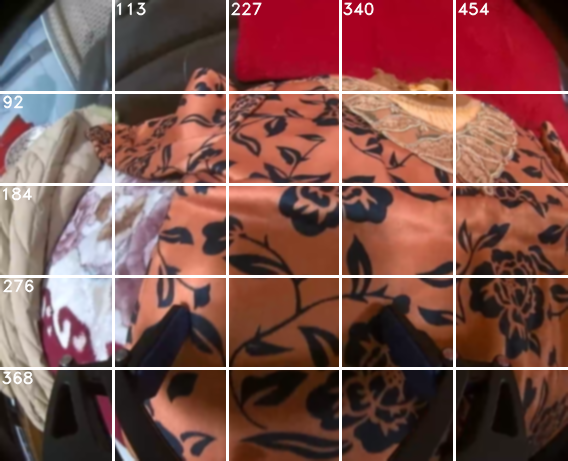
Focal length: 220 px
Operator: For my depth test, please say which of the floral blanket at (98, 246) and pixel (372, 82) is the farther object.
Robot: Pixel (372, 82).
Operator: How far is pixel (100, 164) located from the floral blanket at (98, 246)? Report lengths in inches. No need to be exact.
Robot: 9 in.
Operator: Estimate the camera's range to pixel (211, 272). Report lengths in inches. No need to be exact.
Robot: 4 in.
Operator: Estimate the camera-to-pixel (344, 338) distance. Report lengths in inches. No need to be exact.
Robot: 4 in.
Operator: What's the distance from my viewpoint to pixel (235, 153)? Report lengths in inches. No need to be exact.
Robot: 6 in.
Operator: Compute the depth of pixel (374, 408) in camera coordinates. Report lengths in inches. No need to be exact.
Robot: 3 in.
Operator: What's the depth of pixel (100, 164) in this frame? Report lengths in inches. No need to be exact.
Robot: 11 in.
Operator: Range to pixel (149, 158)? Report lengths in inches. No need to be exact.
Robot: 7 in.
